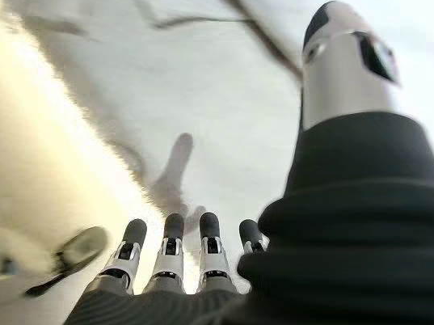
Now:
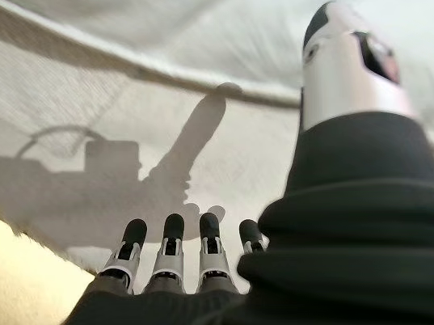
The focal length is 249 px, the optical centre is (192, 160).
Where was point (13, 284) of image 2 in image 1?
[81, 182]
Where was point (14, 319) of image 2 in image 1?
[74, 203]
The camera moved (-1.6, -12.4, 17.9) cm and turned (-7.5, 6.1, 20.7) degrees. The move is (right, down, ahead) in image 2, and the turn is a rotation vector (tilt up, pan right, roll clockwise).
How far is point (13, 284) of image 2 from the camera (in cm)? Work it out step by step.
Match in image 1: (81, 182)
Lens distortion: small
With the camera's turn undone = (81, 182) rotated by (7.5, -6.1, -20.7) degrees = (60, 194)
Parallax in y = 194 - 284 = -90 px
Pixels from centre = 194 - 160 = 34 px
Depth = (focal length · move down - pixels from centre · move ahead) / parallax = (249 · (-12.4) - 34 · 17.9) / (-90) = (-3087.6 - 608.6) / (-90) = -3696.2 / (-90) = 41.1 cm
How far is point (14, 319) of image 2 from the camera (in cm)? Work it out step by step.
Match in image 1: (74, 203)
Lens distortion: small
With the camera's turn undone = (74, 203) rotated by (7.5, -6.1, -20.7) degrees = (62, 217)
Parallax in y = 217 - 319 = -102 px
Pixels from centre = 217 - 160 = 57 px
Depth = (focal length · move down - pixels from centre · move ahead) / parallax = (249 · (-12.4) - 57 · 17.9) / (-102) = (-3087.6 - 1020.3) / (-102) = -4107.9 / (-102) = 40.3 cm
